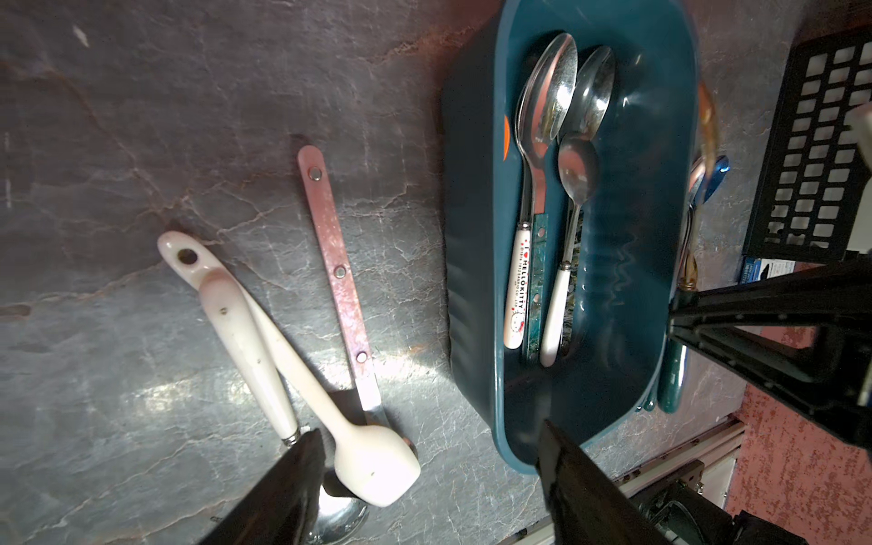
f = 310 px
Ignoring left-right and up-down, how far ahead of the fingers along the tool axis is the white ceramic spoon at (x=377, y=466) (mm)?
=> 42
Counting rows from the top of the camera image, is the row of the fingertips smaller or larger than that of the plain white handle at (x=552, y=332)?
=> larger
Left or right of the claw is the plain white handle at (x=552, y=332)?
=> right
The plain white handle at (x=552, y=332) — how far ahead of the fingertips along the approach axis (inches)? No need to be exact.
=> 5
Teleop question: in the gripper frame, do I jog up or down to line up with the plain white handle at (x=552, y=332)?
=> down
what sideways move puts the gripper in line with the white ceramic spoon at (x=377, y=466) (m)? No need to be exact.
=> 0.03 to the left
